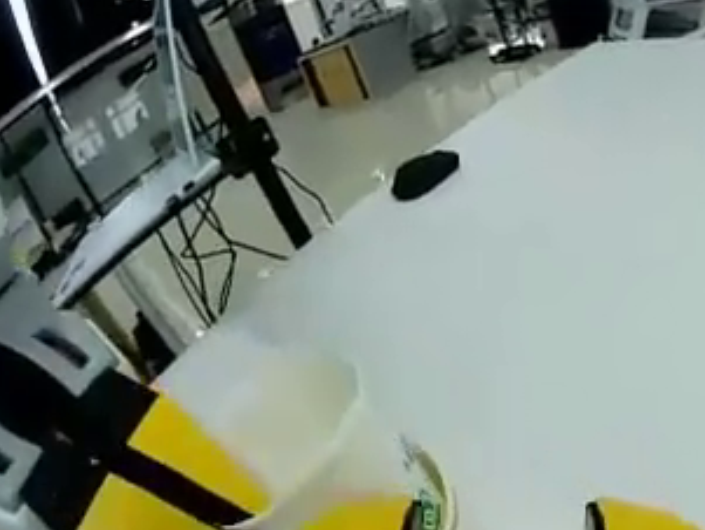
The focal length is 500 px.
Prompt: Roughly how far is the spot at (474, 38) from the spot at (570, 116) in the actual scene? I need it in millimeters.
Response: 4783 millimeters

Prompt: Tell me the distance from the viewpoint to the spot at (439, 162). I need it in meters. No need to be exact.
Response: The spot at (439, 162) sits about 0.63 meters away.

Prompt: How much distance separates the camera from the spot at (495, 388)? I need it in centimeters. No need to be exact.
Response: Somewhere near 31 centimeters.

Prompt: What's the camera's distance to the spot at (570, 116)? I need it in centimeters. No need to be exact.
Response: Maybe 63 centimeters.

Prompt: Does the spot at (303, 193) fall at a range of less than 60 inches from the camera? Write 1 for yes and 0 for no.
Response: 0

